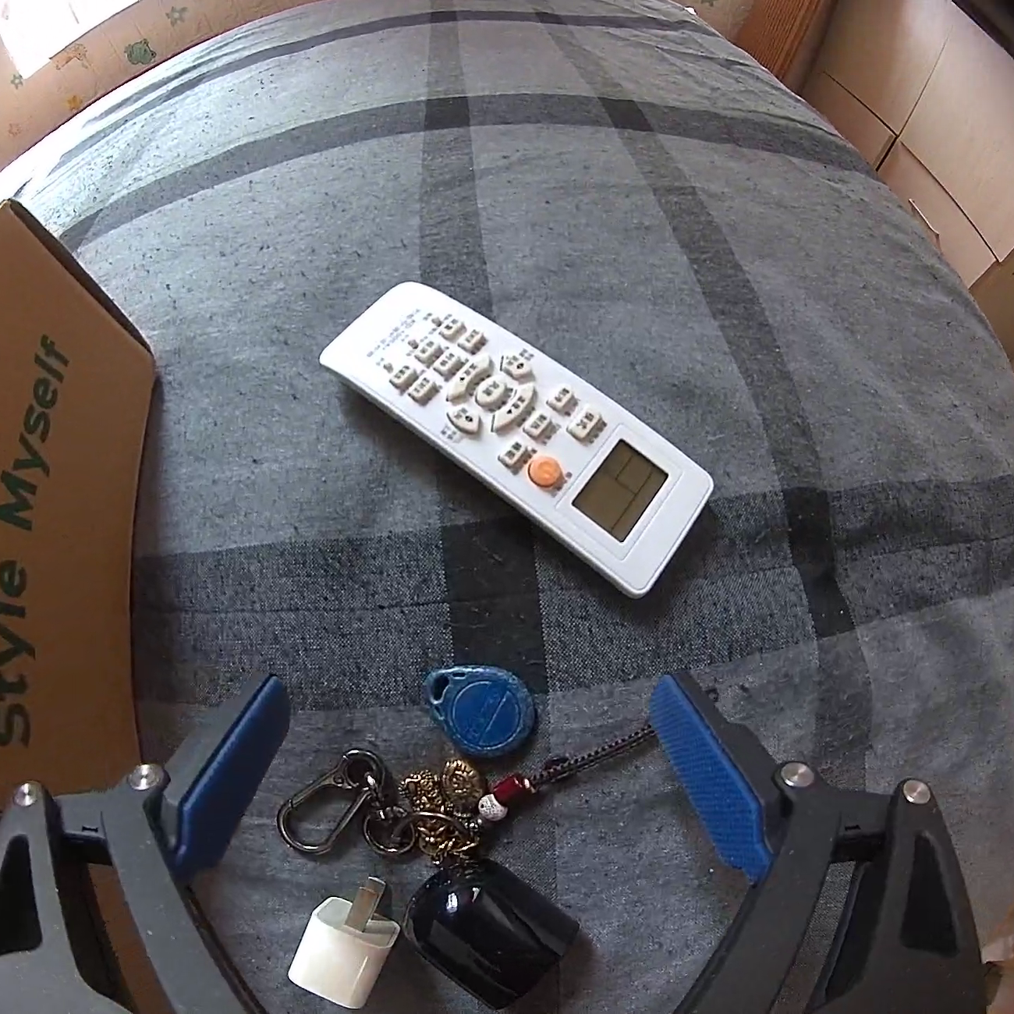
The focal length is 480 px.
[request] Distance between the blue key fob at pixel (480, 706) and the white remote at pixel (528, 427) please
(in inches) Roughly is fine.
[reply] Estimated: 3 inches.
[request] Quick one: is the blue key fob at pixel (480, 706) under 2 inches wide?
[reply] yep
